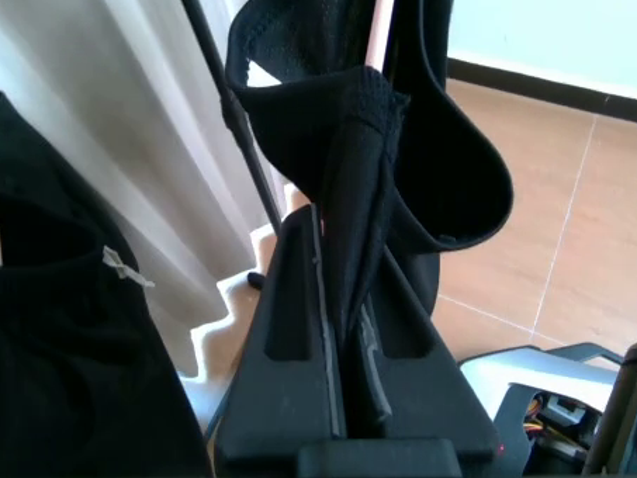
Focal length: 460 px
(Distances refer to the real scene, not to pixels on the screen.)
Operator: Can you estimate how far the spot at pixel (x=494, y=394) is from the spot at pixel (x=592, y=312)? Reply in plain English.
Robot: 51.2 centimeters
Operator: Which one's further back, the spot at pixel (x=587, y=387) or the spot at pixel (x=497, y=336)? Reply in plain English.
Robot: It's the spot at pixel (x=497, y=336).
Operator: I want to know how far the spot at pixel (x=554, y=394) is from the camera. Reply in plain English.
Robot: I'd estimate 95.5 centimeters.
